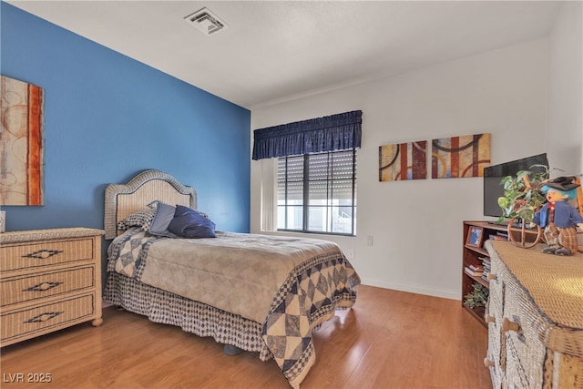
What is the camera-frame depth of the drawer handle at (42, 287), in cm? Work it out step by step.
Edges: (22, 290), (62, 283)
Physical span parallel to the image plane ≈ 27.8 cm
Span in the image = √((62 - 22)² + (290 - 283)²) = 41 px
Focal length ≈ 270 px
Depth = focal length · physical span / span in the image = 270 · 27.8 / 41 = 183.1 cm
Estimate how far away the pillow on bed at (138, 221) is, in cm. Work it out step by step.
Edges: (117, 224), (153, 218)
Physical span parallel to the image plane ≈ 35.5 cm
Span in the image = √((153 - 117)² + (224 - 218)²) = 36 px
Depth = focal length · physical span / span in the image = 270 · 35.5 / 36 = 266.2 cm
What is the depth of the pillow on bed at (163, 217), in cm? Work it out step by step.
Edges: (160, 201), (160, 236)
Physical span parallel to the image plane ≈ 33.1 cm
Span in the image = 236 - 201 = 35 px
Depth = focal length · physical span / span in the image = 270 · 33.1 / 35 = 255.3 cm
